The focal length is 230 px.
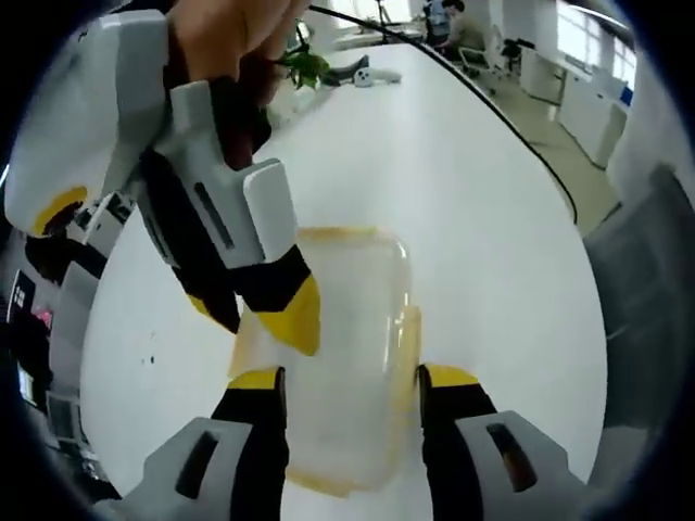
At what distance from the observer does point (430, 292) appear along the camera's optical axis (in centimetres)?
20.3

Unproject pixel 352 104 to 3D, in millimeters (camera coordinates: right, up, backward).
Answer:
(-2, 367, -449)

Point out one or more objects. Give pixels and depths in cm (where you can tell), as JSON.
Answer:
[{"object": "white counter", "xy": [488, 229], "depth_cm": 22.1}, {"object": "clear food container", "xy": [341, 358]}]

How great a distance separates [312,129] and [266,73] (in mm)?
392

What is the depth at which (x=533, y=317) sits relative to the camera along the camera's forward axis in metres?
0.16

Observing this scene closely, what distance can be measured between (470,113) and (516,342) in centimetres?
43.0

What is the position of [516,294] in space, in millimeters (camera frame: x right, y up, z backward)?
(157, -32, -180)

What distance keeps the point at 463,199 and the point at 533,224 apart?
9.6 cm

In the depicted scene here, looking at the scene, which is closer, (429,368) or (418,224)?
(429,368)

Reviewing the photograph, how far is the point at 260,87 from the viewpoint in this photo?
0.250ft

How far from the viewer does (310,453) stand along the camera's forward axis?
5.87 inches

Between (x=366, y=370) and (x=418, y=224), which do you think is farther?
(x=418, y=224)

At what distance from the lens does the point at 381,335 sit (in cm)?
19.3

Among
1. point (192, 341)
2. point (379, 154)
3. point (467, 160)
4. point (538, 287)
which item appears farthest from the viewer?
point (379, 154)

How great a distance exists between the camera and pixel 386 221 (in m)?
0.25

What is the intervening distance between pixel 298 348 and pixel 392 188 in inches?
9.18

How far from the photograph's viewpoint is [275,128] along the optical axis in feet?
1.54

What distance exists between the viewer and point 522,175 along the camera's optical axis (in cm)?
24.8
